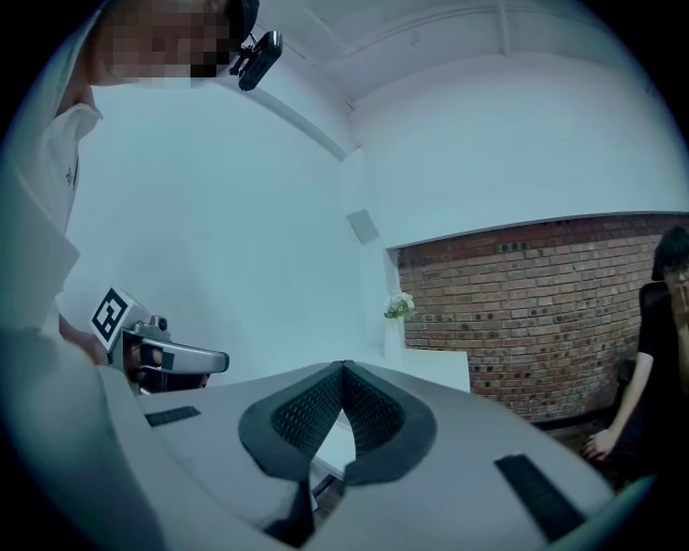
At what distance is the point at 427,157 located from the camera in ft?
2.758

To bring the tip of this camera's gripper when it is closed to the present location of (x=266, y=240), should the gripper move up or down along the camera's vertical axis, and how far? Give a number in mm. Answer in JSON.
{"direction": "up", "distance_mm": 184}

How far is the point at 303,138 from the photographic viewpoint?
2.460 feet

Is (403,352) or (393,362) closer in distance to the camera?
(393,362)

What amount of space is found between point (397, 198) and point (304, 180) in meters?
0.599

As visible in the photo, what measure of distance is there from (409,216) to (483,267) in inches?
21.59

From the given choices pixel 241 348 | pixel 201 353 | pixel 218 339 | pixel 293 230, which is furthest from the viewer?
pixel 293 230

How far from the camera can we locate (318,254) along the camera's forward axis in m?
0.772

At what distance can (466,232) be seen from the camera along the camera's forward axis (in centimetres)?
76.3

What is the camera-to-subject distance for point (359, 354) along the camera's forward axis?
0.885 metres

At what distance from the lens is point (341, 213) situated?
95.7 cm

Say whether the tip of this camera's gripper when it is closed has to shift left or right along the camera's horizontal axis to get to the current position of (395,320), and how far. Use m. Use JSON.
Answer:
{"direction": "right", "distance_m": 0.254}

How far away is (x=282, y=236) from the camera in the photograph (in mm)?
622

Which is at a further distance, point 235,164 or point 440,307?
point 440,307

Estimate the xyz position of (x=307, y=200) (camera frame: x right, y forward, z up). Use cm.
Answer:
(-18.3, 74.8, 37.0)

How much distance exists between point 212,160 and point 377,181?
991 millimetres

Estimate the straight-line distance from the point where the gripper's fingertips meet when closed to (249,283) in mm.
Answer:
505

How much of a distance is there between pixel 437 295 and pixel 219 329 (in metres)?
1.127

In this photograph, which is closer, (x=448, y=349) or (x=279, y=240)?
(x=279, y=240)

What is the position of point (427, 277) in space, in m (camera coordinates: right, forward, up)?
(0.550, 1.004, -0.009)

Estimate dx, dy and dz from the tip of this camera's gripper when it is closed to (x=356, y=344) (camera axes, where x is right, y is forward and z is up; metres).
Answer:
(0.080, 0.815, -0.359)

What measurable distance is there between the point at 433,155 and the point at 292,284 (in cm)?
113.1

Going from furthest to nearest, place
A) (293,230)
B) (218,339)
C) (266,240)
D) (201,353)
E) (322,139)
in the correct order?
(322,139)
(293,230)
(266,240)
(218,339)
(201,353)

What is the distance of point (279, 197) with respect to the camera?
0.621m

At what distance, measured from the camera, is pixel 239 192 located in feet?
1.575

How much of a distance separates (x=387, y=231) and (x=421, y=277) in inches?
14.97

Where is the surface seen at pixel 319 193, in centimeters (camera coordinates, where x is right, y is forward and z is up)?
(-13.8, 81.9, 44.8)
